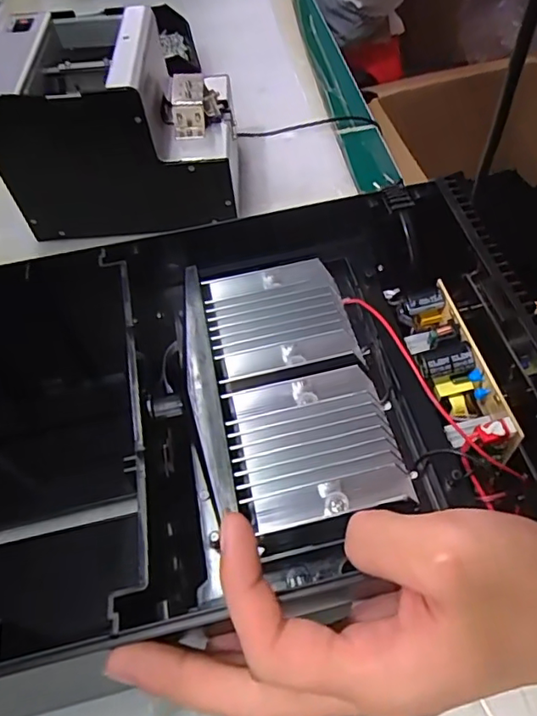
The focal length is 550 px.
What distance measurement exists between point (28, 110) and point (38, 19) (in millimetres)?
107

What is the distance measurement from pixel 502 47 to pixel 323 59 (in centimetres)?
149.3

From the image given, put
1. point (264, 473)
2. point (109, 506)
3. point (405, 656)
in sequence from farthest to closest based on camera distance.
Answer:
point (109, 506) → point (264, 473) → point (405, 656)

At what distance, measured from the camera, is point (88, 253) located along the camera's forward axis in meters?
0.30

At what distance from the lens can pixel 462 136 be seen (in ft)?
4.07

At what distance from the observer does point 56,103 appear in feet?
1.25

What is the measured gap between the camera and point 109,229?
1.591 feet

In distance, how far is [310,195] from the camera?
501 mm

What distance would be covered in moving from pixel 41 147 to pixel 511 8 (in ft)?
7.20

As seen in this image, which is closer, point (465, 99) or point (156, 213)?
point (156, 213)

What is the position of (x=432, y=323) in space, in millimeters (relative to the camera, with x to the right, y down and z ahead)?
(96, -20, 319)

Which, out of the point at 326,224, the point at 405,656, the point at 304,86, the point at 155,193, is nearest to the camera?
the point at 405,656

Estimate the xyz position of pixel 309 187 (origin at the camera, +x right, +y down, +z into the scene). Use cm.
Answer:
(3.8, -15.9, 50.2)

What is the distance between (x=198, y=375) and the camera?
25.9cm

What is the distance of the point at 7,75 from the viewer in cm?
43.6

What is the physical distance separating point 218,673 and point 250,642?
0.98 inches

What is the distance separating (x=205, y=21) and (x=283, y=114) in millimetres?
262

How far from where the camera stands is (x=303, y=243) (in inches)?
12.87

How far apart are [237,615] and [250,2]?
797 mm

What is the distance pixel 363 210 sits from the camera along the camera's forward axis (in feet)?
1.01

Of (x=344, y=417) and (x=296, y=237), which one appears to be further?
(x=296, y=237)

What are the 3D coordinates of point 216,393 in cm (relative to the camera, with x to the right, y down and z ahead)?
(-2.3, 1.6, 25.5)

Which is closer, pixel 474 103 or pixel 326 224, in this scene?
pixel 326 224
